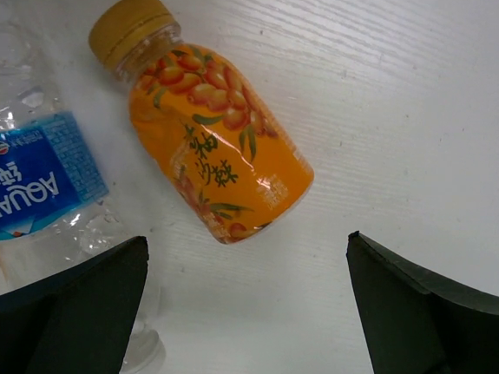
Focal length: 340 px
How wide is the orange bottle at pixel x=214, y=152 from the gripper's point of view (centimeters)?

5.9 cm

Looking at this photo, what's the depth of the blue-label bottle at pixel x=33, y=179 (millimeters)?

142 mm

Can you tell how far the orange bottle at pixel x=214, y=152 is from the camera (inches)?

5.7 in

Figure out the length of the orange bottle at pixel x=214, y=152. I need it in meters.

0.115 m

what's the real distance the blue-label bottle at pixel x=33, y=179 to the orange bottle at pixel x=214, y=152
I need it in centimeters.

7.7 cm

